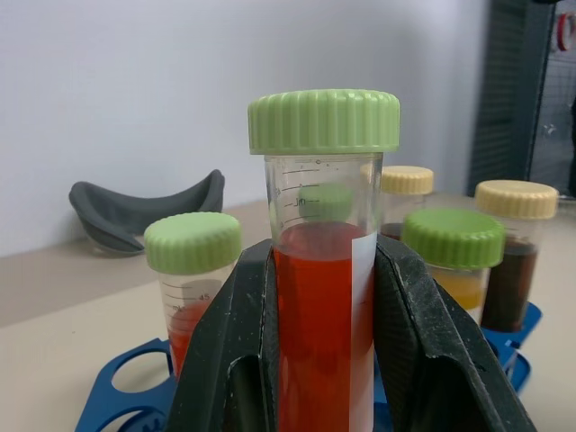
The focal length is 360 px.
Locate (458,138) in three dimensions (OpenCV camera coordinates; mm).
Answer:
(470, -218, 974)

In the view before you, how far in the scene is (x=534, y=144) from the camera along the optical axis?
909 millimetres

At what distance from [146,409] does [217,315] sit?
114 mm

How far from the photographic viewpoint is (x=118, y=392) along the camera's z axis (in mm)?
156

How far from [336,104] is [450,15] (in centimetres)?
97.4

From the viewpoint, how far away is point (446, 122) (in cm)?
92.4

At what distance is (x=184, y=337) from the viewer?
13.3cm

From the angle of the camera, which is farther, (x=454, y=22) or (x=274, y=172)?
(x=454, y=22)

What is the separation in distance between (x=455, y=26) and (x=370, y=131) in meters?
0.986

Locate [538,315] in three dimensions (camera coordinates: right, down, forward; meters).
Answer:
(0.141, 0.055, 0.198)

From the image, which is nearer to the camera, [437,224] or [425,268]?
[425,268]

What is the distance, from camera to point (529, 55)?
34.61 inches

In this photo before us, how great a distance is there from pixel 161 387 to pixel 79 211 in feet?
1.032

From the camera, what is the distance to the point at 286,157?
7.3cm

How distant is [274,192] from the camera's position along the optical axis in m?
0.079

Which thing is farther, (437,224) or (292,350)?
(437,224)

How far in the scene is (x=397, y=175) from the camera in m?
0.209

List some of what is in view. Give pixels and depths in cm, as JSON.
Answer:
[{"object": "shorter green-capped tube", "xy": [192, 286], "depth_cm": 12.5}, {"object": "taller red tube", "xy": [320, 298], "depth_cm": 7.6}]
